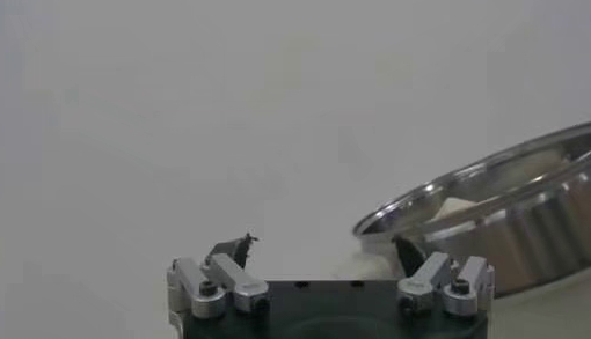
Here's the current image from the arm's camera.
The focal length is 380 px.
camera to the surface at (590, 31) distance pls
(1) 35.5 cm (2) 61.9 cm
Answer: (2)
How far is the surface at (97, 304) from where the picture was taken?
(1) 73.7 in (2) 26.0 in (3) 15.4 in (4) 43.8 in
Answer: (2)
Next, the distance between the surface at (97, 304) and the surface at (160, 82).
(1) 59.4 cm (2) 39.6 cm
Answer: (2)
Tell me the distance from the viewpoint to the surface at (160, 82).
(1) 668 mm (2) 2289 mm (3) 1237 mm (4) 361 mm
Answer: (1)
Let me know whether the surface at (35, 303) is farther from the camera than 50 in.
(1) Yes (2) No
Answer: (2)
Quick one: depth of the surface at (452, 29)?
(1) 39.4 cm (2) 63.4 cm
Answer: (2)
